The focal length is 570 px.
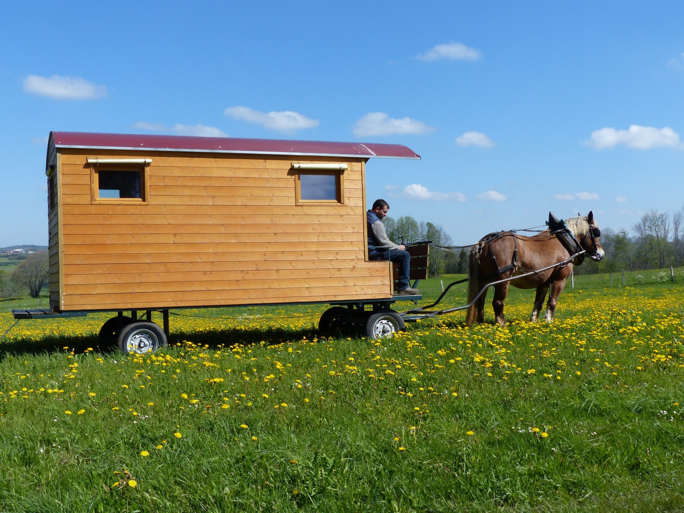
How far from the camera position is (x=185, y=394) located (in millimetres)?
6008

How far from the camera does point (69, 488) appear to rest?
396cm

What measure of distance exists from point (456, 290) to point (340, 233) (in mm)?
29559

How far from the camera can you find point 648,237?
75.8 meters

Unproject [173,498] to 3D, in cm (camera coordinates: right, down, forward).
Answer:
(-114, 164, 386)

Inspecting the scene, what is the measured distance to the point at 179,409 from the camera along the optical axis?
18.7ft

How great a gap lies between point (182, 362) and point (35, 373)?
1946 mm

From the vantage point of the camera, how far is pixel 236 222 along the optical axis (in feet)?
31.9

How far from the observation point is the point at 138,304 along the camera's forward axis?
9094 millimetres

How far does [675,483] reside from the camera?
13.1ft

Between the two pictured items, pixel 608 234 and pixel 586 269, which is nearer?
pixel 586 269

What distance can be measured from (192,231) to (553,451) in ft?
22.3

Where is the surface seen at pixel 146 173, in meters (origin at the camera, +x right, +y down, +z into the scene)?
(-3.19, -1.36, 9.30)

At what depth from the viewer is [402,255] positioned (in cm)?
1084

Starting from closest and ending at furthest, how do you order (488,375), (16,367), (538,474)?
(538,474), (488,375), (16,367)

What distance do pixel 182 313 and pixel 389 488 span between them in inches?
303

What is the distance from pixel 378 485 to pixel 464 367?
11.1 ft

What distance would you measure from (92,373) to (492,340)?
585 centimetres

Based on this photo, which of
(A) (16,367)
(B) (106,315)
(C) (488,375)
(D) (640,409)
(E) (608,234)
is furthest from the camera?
(E) (608,234)

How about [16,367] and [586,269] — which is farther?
[586,269]

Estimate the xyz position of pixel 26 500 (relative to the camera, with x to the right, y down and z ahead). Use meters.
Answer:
(-2.08, 1.60, 3.74)

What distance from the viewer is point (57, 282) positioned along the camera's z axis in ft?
30.5

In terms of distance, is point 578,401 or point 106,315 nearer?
point 578,401
